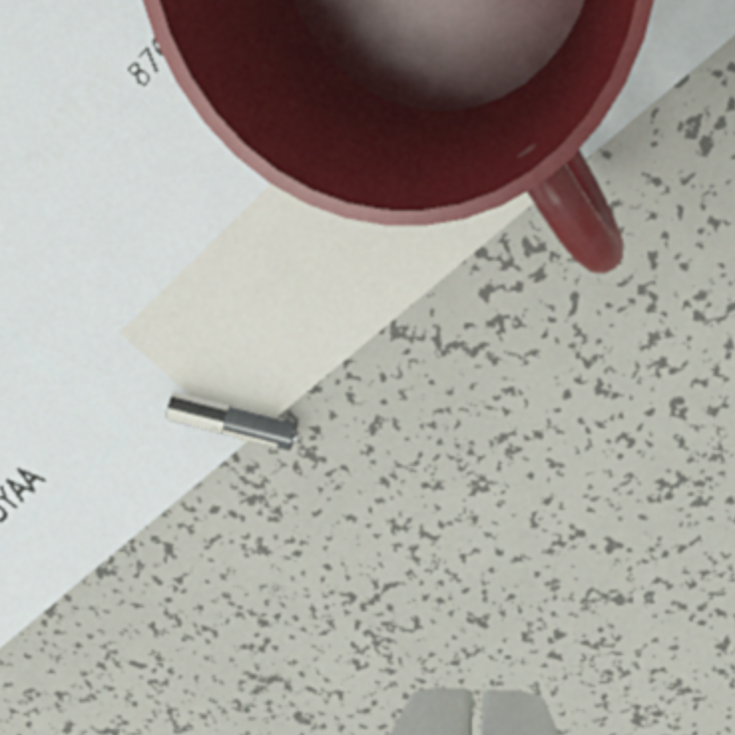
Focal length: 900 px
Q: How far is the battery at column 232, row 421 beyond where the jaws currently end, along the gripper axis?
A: 20.5 cm
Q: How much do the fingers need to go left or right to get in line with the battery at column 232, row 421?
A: left by 9.2 cm
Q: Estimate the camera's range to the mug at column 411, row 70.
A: 25.7 cm
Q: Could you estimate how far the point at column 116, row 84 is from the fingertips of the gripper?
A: 24.7 cm
